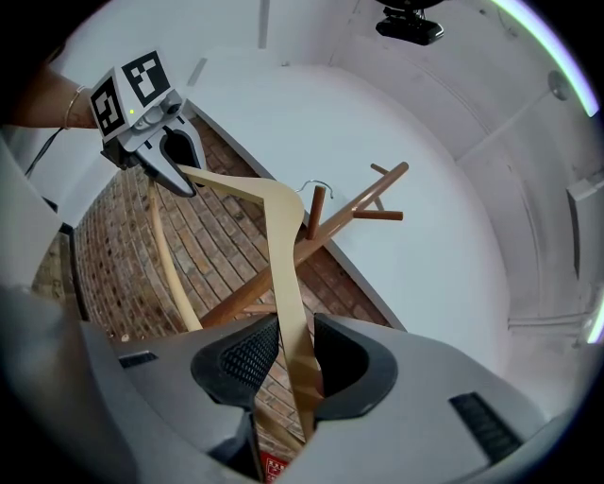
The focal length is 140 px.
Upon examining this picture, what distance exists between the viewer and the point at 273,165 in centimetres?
48.5

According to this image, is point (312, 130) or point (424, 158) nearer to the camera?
point (312, 130)

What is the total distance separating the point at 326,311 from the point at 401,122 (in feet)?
4.822

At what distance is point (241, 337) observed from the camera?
6.4 cm

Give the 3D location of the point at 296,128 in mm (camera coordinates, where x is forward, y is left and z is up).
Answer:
(562, 24, 524)

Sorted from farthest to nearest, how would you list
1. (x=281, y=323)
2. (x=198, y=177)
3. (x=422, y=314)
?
(x=422, y=314) → (x=198, y=177) → (x=281, y=323)

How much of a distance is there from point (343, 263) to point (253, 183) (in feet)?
1.418

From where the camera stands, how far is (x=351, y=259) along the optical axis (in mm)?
445

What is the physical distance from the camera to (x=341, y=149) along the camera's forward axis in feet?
1.851

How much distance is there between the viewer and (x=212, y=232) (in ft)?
1.744

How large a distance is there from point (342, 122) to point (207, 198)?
2.618 ft

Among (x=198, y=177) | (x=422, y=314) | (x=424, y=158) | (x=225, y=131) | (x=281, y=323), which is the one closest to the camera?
(x=281, y=323)

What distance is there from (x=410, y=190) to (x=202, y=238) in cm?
97.3

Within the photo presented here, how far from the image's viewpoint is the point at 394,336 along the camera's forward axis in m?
0.063

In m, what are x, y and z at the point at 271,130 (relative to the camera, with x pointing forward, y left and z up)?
(0.535, 0.136, 0.489)

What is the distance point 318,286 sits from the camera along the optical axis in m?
0.548

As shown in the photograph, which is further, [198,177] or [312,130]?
[312,130]

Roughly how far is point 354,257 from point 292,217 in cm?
36.9

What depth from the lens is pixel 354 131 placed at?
62.6 centimetres

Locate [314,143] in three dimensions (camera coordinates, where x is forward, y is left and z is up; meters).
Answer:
(0.549, -0.055, 0.425)

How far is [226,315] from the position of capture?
197mm

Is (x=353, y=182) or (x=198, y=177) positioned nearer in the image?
(x=198, y=177)

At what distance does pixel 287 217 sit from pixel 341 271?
1.637 feet
